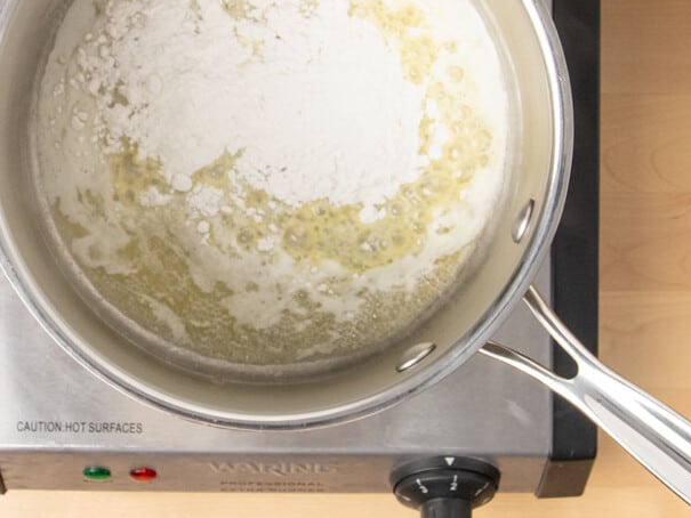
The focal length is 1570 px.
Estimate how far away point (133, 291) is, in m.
0.640
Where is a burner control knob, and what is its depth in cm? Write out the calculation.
Pixel: (446, 496)
Endpoints: (412, 508), (499, 472)
Apparent span = √((499 − 412)² + (508 − 472)²) = 94 px
Actual span ≈ 3.9 cm
Distance = focal length × actual span / apparent span = 1570 × 3.9 / 94 = 65.1 cm
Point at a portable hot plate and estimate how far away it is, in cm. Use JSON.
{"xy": [174, 452], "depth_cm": 66.1}
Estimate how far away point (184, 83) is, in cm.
64.0
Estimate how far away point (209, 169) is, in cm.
64.1
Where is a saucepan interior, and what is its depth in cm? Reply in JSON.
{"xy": [34, 43], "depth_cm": 62.5}
